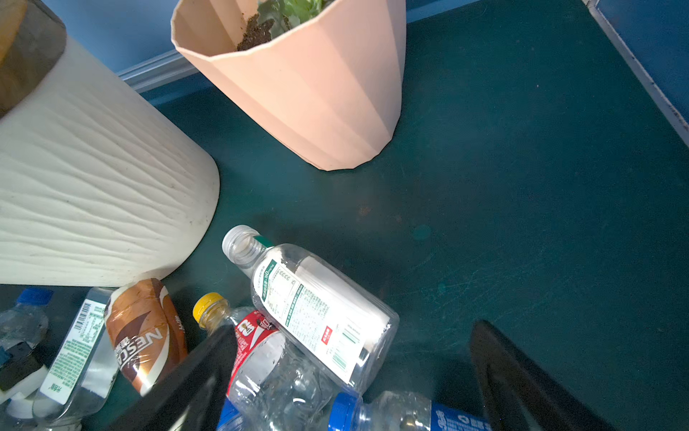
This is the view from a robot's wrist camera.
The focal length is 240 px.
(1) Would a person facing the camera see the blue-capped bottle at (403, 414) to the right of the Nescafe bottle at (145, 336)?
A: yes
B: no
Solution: B
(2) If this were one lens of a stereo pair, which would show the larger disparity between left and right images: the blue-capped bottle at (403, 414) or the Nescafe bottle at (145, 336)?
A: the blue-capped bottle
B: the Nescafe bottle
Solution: A
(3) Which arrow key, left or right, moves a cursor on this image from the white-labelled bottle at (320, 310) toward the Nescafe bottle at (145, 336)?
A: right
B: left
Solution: B
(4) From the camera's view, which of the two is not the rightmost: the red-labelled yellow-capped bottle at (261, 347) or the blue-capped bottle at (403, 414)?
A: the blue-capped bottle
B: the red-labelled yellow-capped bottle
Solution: B
